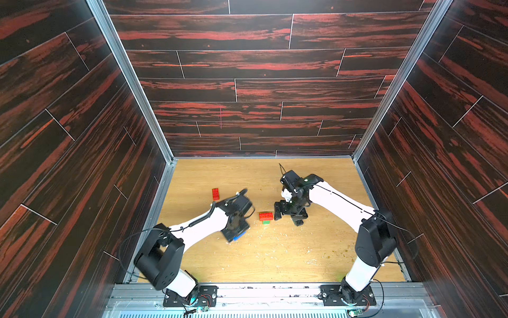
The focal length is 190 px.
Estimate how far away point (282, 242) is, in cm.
89.3
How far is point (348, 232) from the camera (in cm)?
92.1
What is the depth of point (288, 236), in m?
0.905
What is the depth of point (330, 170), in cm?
115.5
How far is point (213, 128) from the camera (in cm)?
107.3
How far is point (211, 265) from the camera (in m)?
0.835
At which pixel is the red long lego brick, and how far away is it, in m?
(265, 216), 0.906 m
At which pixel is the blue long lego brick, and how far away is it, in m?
(235, 238), 0.851 m
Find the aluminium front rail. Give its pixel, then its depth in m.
(276, 294), 0.767 m
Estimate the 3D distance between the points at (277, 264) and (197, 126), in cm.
80.1
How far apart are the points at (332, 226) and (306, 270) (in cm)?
25.2
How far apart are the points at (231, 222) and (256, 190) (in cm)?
45.8
